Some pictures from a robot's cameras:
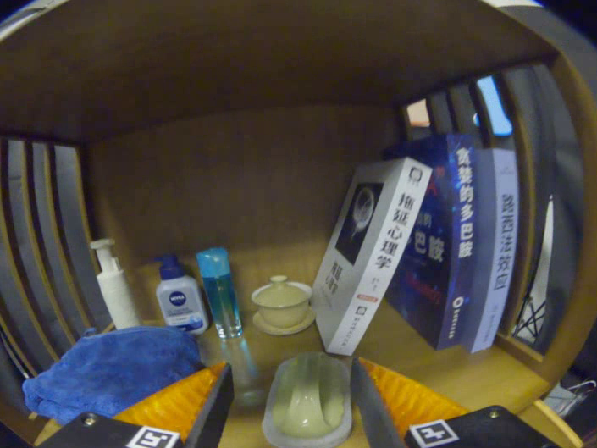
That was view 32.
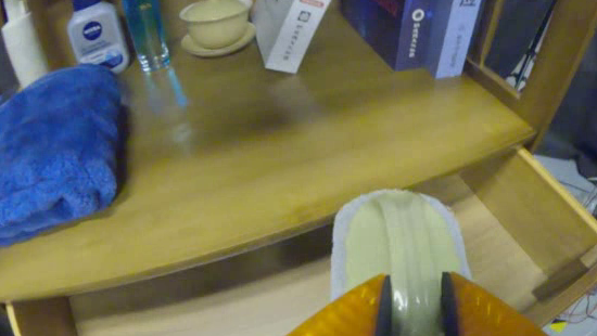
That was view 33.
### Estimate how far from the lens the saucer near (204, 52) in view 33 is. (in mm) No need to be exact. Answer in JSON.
{"estimate_mm": 374}

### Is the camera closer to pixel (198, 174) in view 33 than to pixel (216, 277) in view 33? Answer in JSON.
{"estimate": true}

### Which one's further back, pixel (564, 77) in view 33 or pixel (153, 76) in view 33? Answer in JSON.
{"estimate": "pixel (153, 76) in view 33"}

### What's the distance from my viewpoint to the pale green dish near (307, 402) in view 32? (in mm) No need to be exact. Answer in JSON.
{"estimate_mm": 162}

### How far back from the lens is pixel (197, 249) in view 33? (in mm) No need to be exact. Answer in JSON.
{"estimate_mm": 224}

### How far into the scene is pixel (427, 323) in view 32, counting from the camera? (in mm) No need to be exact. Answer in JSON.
{"estimate_mm": 288}

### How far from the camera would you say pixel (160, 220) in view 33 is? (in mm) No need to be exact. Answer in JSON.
{"estimate_mm": 242}

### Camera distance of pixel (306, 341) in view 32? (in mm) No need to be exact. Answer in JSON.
{"estimate_mm": 325}

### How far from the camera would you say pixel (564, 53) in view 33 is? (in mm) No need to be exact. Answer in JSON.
{"estimate_mm": 213}

